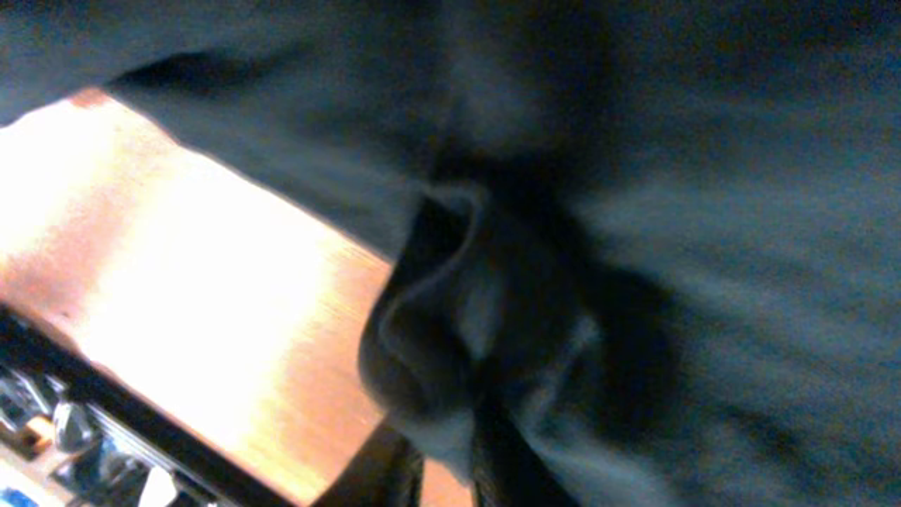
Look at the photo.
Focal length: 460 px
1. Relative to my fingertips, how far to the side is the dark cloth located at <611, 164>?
The left-right offset of the dark cloth located at <611, 164> with respect to the end effector is 3.2 centimetres to the right.
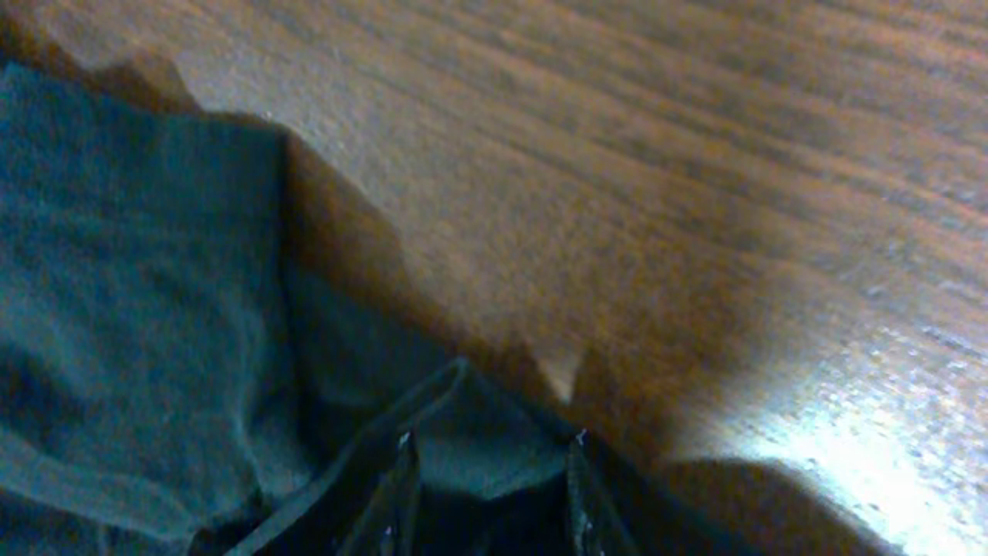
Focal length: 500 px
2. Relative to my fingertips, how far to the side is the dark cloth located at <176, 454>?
The left-right offset of the dark cloth located at <176, 454> with respect to the end effector is 6.7 centimetres to the left.
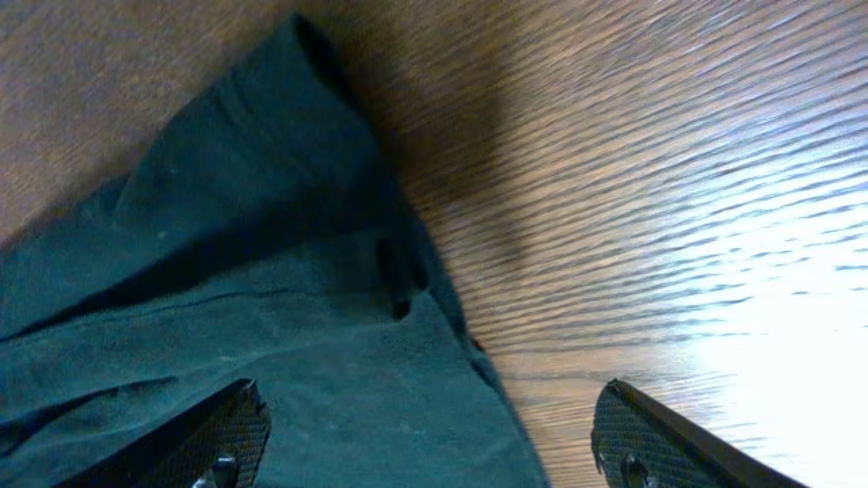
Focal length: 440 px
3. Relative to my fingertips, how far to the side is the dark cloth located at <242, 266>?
The left-right offset of the dark cloth located at <242, 266> with respect to the end effector is 5.8 centimetres to the left.
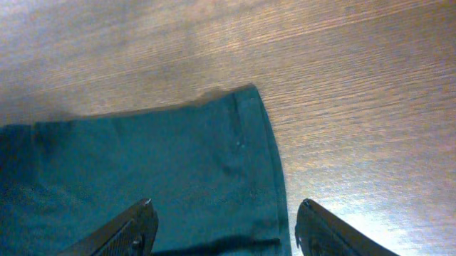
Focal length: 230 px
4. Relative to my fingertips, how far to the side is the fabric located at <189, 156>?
The left-right offset of the fabric located at <189, 156> with respect to the end effector is 4.0 centimetres to the left.
